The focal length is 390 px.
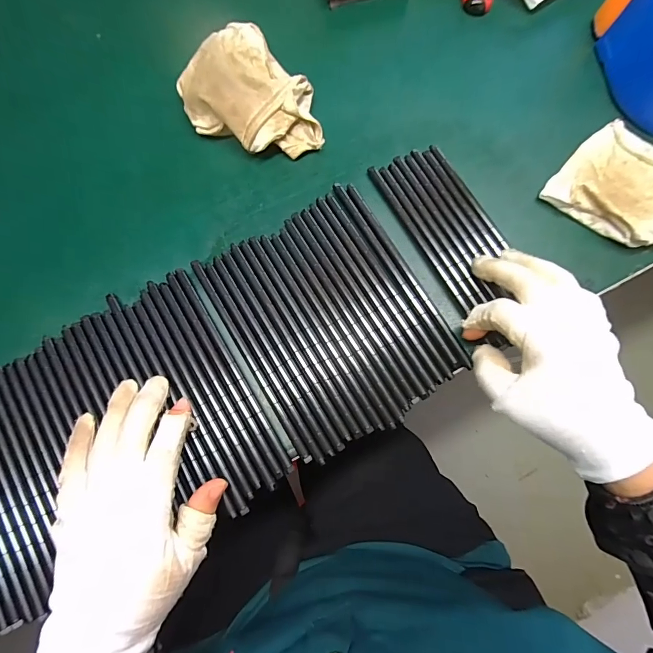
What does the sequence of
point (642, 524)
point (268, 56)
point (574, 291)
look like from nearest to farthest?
point (642, 524) < point (574, 291) < point (268, 56)

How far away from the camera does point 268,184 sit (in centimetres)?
32.8

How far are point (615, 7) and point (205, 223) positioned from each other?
40.0 centimetres

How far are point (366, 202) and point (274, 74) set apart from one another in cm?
14.6

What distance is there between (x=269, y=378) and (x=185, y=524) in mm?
106

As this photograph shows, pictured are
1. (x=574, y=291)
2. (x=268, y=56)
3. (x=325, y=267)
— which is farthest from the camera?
(x=268, y=56)

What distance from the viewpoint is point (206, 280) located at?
0.300 m

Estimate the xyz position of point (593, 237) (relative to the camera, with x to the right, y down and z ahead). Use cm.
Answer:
(21.6, -7.2, 31.3)

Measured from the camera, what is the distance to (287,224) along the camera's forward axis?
31.3cm

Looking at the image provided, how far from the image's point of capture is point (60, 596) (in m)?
0.231

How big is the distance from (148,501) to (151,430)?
0.043 meters

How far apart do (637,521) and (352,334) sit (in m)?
0.200

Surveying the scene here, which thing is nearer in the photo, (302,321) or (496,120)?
(302,321)

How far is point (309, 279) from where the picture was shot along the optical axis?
0.301 metres

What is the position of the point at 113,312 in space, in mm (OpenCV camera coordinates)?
(-164, -10, 298)

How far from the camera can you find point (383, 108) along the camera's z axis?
13.39 inches

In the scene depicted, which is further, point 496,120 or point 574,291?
point 496,120

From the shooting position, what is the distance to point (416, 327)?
289 mm

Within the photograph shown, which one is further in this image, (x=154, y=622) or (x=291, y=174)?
(x=291, y=174)

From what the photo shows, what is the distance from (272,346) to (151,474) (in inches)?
4.46

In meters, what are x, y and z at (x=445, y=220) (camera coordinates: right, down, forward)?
(0.096, -0.085, 0.310)

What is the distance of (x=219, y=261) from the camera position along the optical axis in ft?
1.003

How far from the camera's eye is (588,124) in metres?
0.337
